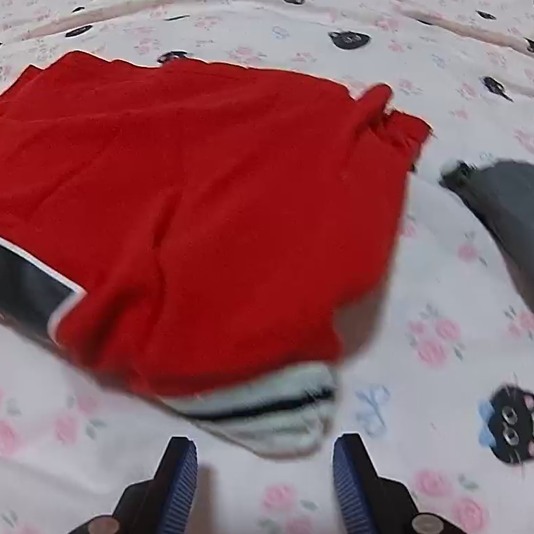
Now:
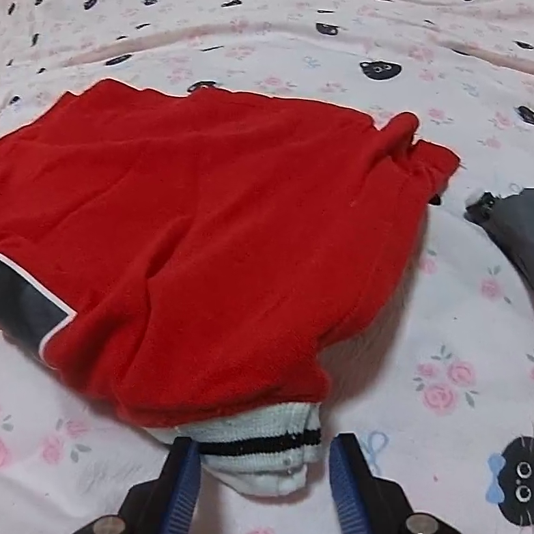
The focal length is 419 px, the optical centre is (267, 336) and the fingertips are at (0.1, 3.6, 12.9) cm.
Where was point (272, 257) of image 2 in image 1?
[273, 226]
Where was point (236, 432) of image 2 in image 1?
[258, 394]
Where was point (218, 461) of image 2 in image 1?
[239, 423]
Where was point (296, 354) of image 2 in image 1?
[312, 319]
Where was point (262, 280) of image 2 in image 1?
[268, 249]
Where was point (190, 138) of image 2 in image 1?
[169, 110]
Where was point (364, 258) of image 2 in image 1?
[358, 225]
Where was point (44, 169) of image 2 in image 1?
[20, 146]
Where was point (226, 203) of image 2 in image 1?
[215, 176]
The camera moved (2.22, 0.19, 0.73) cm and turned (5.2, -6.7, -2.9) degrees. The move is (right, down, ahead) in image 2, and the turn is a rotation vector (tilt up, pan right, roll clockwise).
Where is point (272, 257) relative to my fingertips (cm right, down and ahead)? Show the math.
In image 1: (273, 226)
Lens distortion: small
With the camera's turn undone = (273, 226) rotated by (-5.2, 6.7, 2.9) degrees = (326, 267)
Shift in x = 326 - 272 = 54 px
Pixels from centre = 326 - 267 = 59 px
Depth = (focal length * move right - pixels from centre * move ahead) / shift = (419 * 2.22 - 59 * 0.73) / 54 = (930.18 - 43.07) / 54 = 887.11 / 54 = 16.4 cm
Right of the camera = (x - centre x) * depth / focal length = (272 - 267) * 16.4 / 419 = 0.2 cm
Down from the camera = (y - centre y) * depth / focal length = (257 - 336) * 16.4 / 419 = -3.1 cm
From the fingertips = (right, down, depth) - fingertips = (0.2, -3.1, 16.4) - (0.1, 3.6, 12.9) = (0.1, -6.7, 3.5) cm
Is that point where the fingertips would close? no
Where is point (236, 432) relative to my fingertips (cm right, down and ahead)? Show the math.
In image 1: (258, 394)
Lens distortion: small
With the camera's turn undone = (258, 394) rotated by (-5.2, 6.7, 2.9) degrees = (303, 434)
Shift in x = 303 - 236 = 67 px
Pixels from centre = 303 - 267 = 36 px
Depth = (focal length * move right - pixels from centre * move ahead) / shift = (419 * 2.22 - 36 * 0.73) / 67 = (930.18 - 26.28) / 67 = 903.9 / 67 = 13.5 cm
Right of the camera = (x - centre x) * depth / focal length = (236 - 267) * 13.5 / 419 = -1.0 cm
Down from the camera = (y - centre y) * depth / focal length = (432 - 336) * 13.5 / 419 = 3.1 cm
From the fingertips = (right, down, depth) - fingertips = (-1.0, 3.1, 13.5) - (0.1, 3.6, 12.9) = (-1.1, -0.5, 0.6) cm
Is that point where the fingertips would close? maybe
